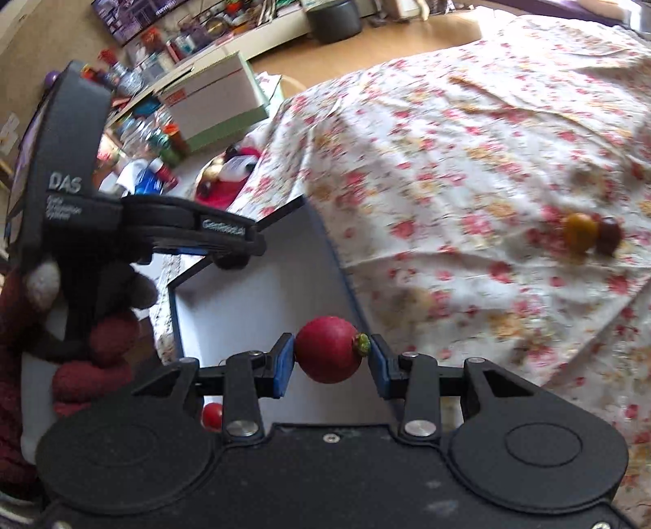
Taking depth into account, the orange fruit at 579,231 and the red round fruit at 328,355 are 25.8cm apart.
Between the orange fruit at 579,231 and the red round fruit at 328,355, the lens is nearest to the red round fruit.
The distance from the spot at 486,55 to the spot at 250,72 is 55.8cm.
